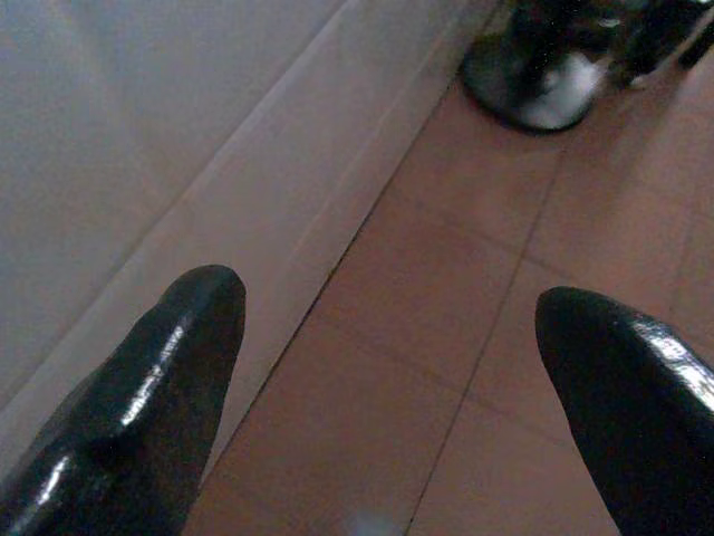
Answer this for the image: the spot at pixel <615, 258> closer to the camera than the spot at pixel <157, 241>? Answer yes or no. No
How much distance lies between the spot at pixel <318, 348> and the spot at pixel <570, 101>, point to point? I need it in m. 0.724 meters
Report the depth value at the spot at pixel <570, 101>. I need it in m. 0.941 meters
